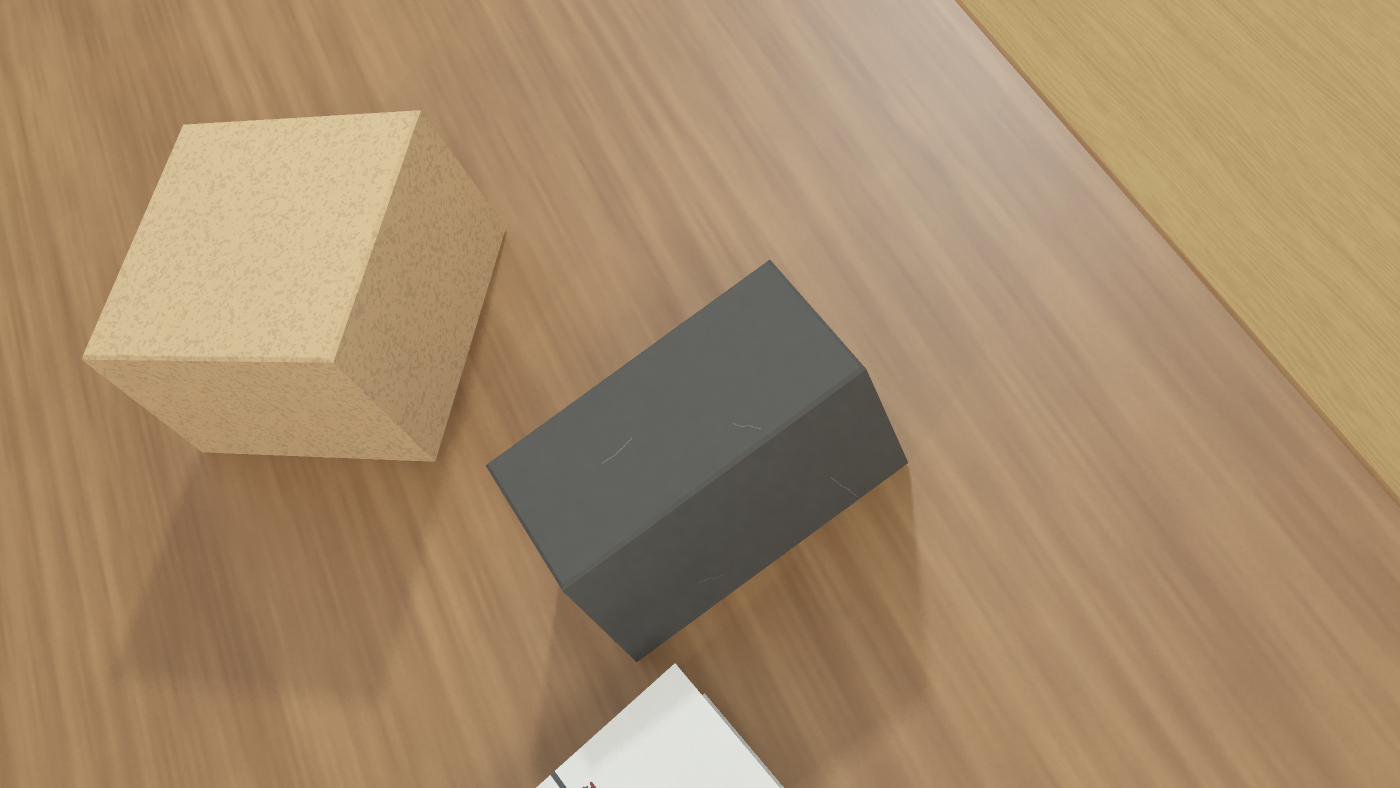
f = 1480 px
Question: How far away from the viewer does the box seen at (303, 288) sit, in mm? No need to be exact.
Answer: 345

Question: Which of point (82, 724) and point (698, 382) is at the greater distance from the camera?
Answer: point (82, 724)

Question: Can you measure the box seen at (303, 288) to point (82, 724), in mm? No need to be exact.
Answer: 125

Question: What's the depth to point (433, 189), in mm? No need to be exact.
Answer: 369

